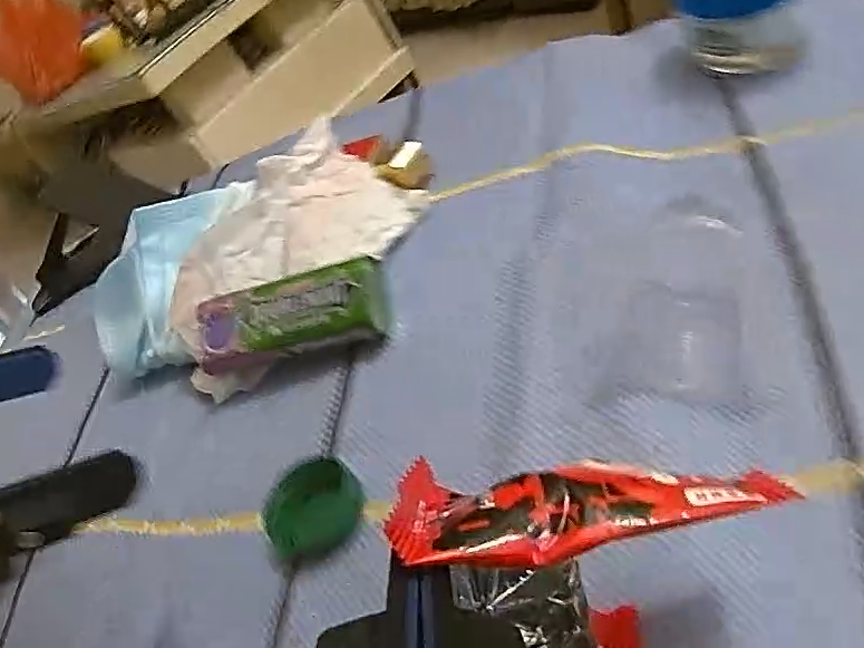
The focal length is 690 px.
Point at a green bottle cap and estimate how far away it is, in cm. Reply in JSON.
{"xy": [312, 509], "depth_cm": 21.6}
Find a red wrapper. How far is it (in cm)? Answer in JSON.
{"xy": [583, 509], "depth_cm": 11.4}
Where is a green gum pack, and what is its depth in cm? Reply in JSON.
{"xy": [293, 319], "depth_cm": 25.8}
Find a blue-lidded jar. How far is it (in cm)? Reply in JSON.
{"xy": [734, 1], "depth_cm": 23.9}
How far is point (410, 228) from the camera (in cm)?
30.0
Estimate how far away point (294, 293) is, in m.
0.259
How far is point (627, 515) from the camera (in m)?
0.112
